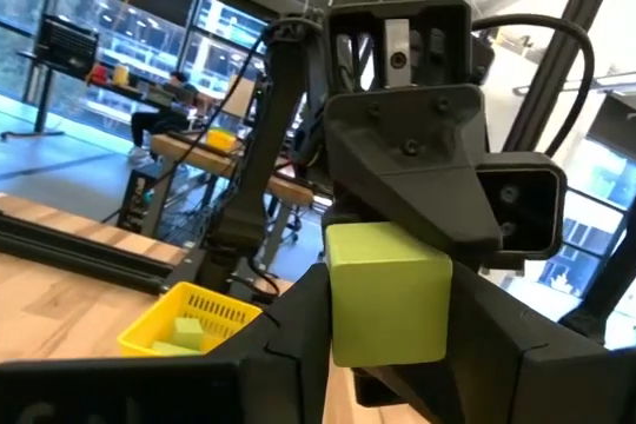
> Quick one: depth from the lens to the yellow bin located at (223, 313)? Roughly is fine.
50 cm
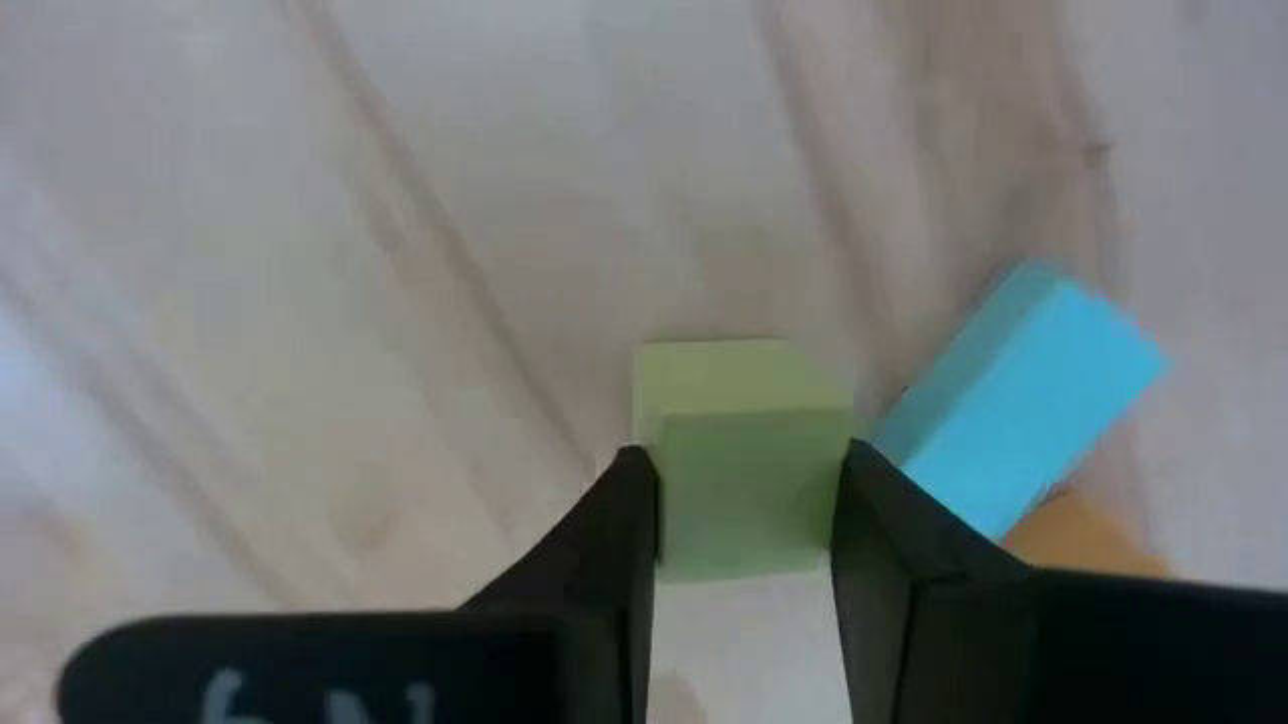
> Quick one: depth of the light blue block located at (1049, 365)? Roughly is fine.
12 cm
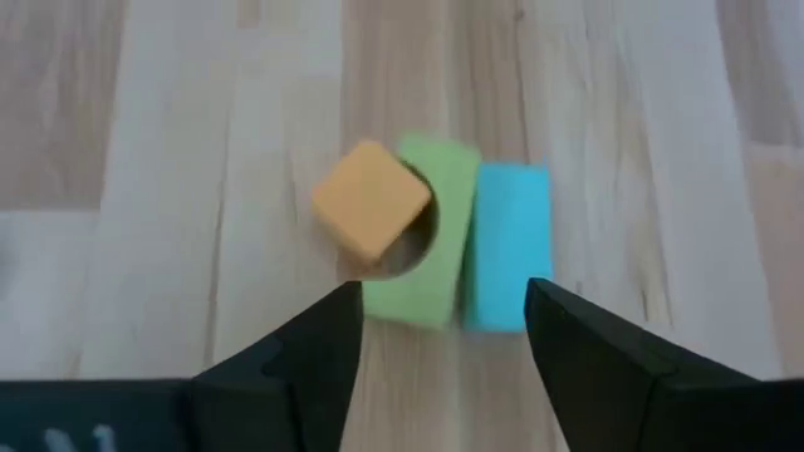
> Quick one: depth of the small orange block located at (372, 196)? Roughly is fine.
13 cm
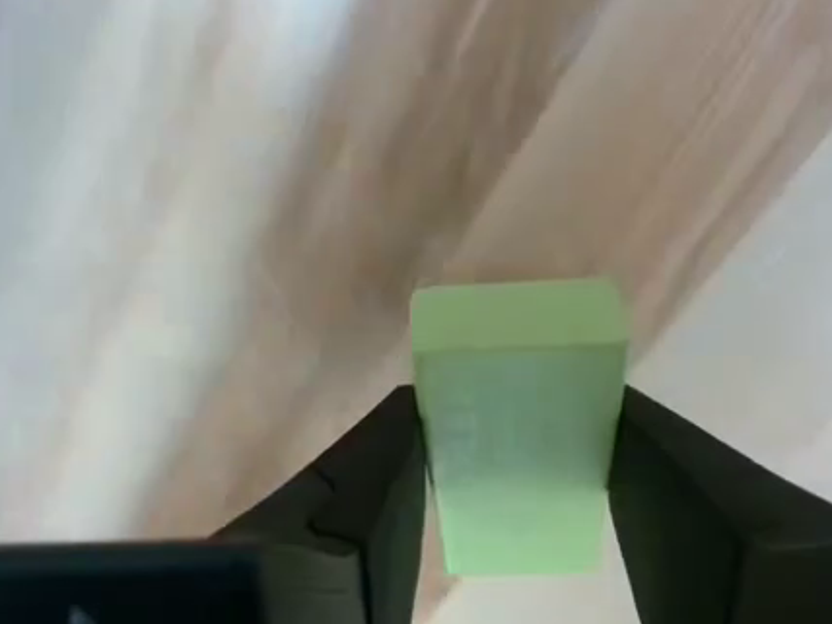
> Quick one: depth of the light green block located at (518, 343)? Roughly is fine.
8 cm
